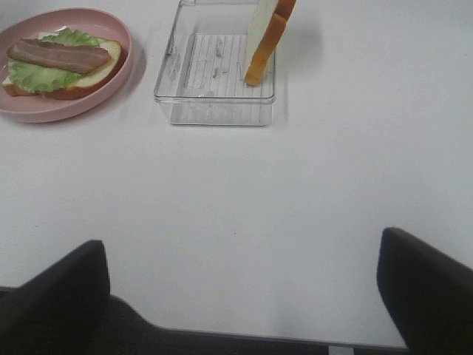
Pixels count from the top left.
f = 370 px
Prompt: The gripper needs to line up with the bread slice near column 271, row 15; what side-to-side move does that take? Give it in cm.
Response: 4.3 cm right

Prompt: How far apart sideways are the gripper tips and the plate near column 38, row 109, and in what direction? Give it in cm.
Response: 23.0 cm left

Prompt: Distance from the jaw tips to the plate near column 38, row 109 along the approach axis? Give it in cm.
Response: roughly 34.5 cm

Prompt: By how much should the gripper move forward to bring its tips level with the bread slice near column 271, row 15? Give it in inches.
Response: roughly 12.3 in

